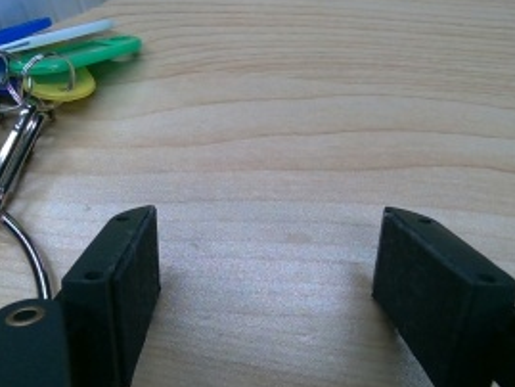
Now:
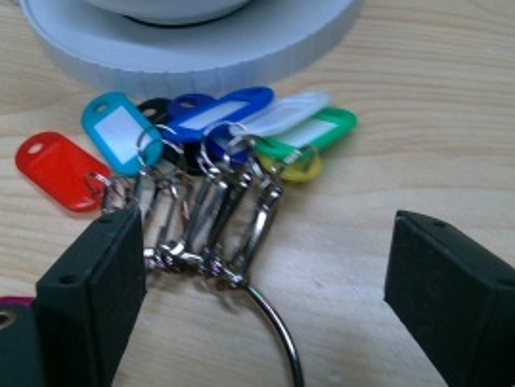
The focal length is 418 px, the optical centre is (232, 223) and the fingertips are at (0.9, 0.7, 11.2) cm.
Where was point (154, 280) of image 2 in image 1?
out of view
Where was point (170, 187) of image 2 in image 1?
out of view
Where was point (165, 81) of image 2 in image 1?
out of view
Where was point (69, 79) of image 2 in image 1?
out of view
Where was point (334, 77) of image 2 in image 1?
[130, 10]
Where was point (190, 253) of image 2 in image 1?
out of view
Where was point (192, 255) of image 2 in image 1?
out of view
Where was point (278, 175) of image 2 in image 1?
[36, 97]
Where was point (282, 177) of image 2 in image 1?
[37, 96]
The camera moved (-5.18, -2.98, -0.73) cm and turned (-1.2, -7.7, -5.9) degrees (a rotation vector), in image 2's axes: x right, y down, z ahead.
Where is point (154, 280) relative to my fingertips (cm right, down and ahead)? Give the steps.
Same point in image 1: out of view, so can't triangulate
Estimated depth ≈ 13.6 cm
Right of the camera = (x - centre x) · depth / focal length = (154 - 232) · 13.6 / 418 = -2.5 cm
Down from the camera = (y - centre y) · depth / focal length = (280 - 223) · 13.6 / 418 = 1.9 cm
Offset = (right, down, depth) - fingertips = (-2.5, 1.9, 13.6) - (0.9, 0.7, 11.2) = (-3.4, 1.2, 2.4) cm
If I closed now, would that point be between the fingertips? no
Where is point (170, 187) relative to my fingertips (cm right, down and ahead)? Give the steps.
Same point in image 1: out of view, so can't triangulate
Estimated depth ≈ 15.0 cm
Right of the camera = (x - centre x) · depth / focal length = (170 - 232) · 15.0 / 418 = -2.2 cm
Down from the camera = (y - centre y) · depth / focal length = (187 - 223) · 15.0 / 418 = -1.3 cm
Offset = (right, down, depth) - fingertips = (-2.2, -1.3, 15.0) - (0.9, 0.7, 11.2) = (-3.1, -2.0, 3.8) cm
If I closed now, would that point be between the fingertips? no
